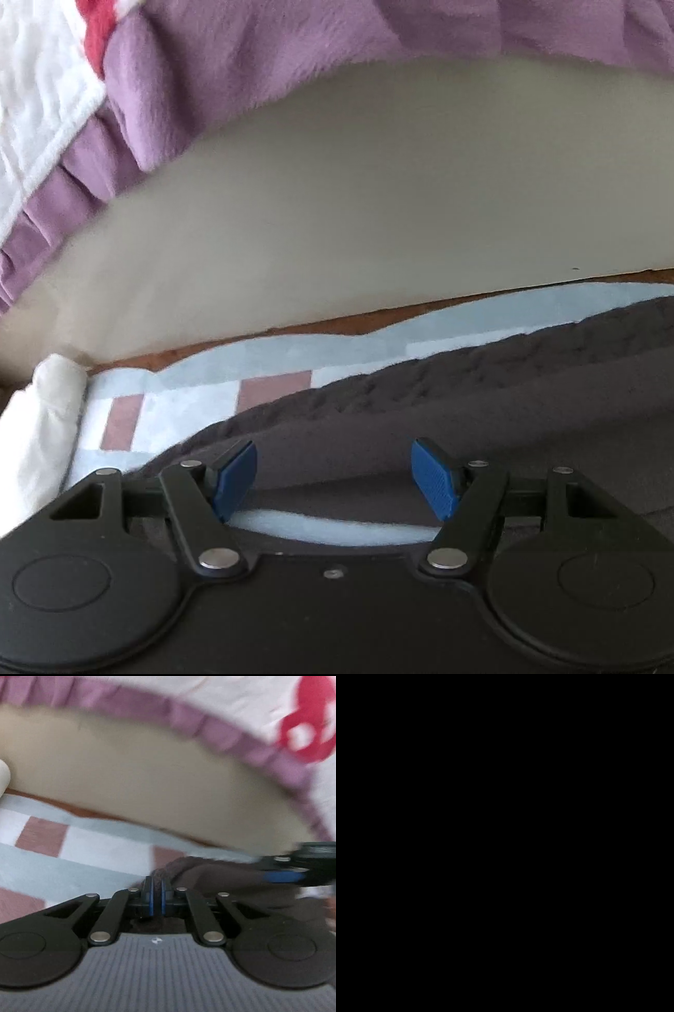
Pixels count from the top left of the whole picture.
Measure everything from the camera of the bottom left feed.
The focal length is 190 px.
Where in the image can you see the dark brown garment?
(218, 880)

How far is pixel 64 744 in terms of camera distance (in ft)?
0.793

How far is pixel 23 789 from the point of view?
0.280m

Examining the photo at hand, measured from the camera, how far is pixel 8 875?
18.1cm

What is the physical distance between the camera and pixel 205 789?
0.321 m

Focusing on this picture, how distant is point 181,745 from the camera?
26.5 cm

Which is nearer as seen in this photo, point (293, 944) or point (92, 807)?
point (293, 944)

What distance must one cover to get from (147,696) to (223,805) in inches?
9.04

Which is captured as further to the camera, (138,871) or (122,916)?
(138,871)

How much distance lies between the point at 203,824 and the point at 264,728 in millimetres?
216

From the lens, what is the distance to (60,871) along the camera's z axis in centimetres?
22.5

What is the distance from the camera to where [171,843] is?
356mm

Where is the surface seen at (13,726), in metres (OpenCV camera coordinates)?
(-0.252, -0.195, 0.195)

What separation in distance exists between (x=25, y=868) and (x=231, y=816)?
362 mm

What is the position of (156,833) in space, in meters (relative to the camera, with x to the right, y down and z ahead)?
(-0.022, -0.019, 0.355)

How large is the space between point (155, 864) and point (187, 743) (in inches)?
7.64

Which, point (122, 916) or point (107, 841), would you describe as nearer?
point (122, 916)

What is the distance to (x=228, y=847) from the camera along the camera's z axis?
0.423 meters
